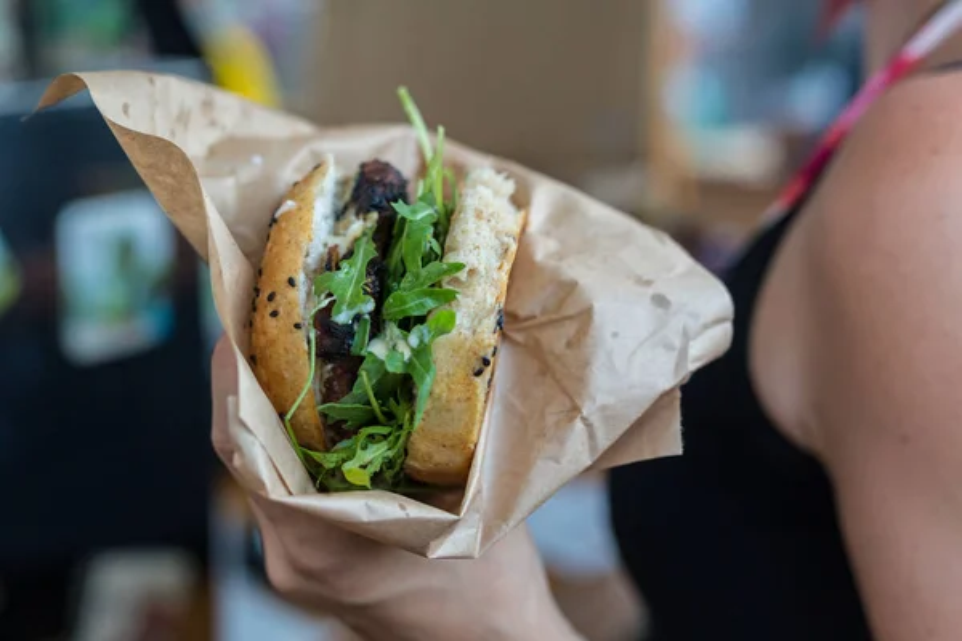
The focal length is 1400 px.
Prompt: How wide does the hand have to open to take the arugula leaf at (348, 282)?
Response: Roughly 1.9 cm.

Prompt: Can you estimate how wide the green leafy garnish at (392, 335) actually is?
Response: 4.4 cm, roughly.

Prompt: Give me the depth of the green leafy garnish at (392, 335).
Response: About 46.3 cm.

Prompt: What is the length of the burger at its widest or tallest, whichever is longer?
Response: Around 13.2 cm long.

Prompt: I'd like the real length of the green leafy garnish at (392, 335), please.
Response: About 12.3 cm.

